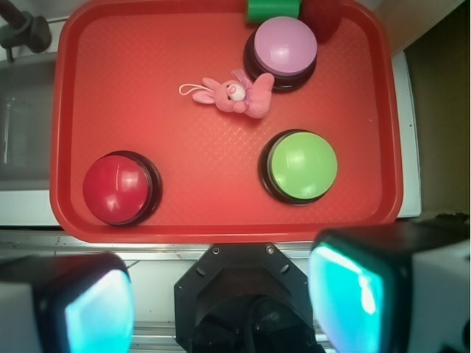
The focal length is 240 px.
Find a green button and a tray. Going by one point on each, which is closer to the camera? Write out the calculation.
Green button: pixel (302, 166), depth: about 25.2 cm
Tray: pixel (146, 125), depth: about 28.5 cm
Depths: 25.2 < 28.5
Closer to the camera: green button
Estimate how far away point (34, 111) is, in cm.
28.5
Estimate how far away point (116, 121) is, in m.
0.284
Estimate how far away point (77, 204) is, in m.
0.280
